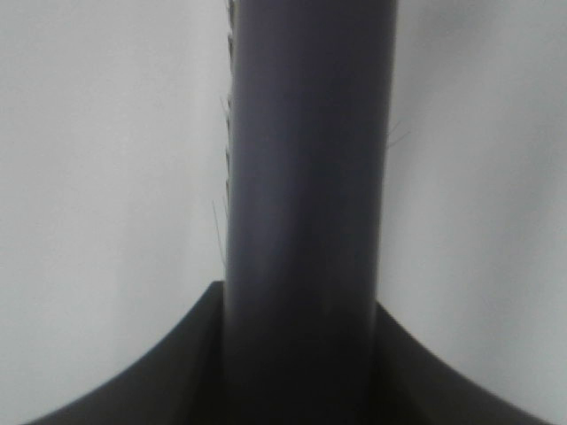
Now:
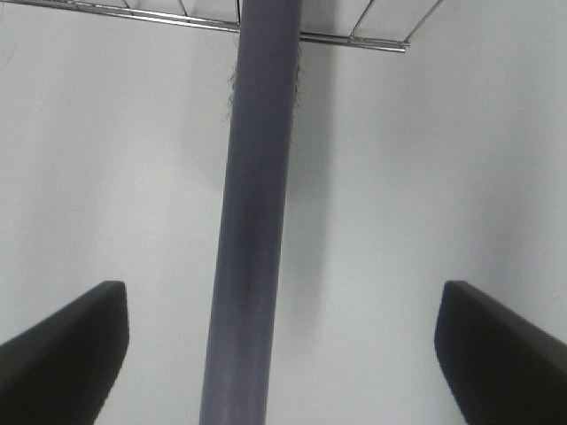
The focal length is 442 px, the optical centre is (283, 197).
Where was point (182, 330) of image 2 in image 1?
[183, 279]
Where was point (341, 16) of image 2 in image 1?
out of view
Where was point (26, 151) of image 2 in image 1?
out of view
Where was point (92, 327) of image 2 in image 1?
on the gripper
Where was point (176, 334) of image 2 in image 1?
[176, 283]
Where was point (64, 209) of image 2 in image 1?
[12, 105]
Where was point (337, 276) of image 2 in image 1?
[391, 222]
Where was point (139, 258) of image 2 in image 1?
[125, 183]
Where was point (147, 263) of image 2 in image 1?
[136, 190]
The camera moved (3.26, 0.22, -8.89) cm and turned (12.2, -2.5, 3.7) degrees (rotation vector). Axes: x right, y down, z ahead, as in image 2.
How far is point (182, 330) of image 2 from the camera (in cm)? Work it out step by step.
Match in image 1: (183, 279)
Lens distortion: small
With the camera's turn undone = (183, 279) rotated by (-12.2, 2.5, -3.7) degrees = (206, 387)
Disparity in y = 387 - 330 = 57 px
Pixels from centre = 387 - 197 = 190 px
Depth = (focal length × move down - pixels from centre × move ahead) / disparity = (442 × 0.22 - 190 × (-8.89)) / 57 = (97.24 - (-1689.1)) / 57 = 1786.34 / 57 = 31.3 cm
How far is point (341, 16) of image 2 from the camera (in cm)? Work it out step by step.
Match in image 1: out of view, so can't triangulate
Estimated depth ≈ 30.9 cm
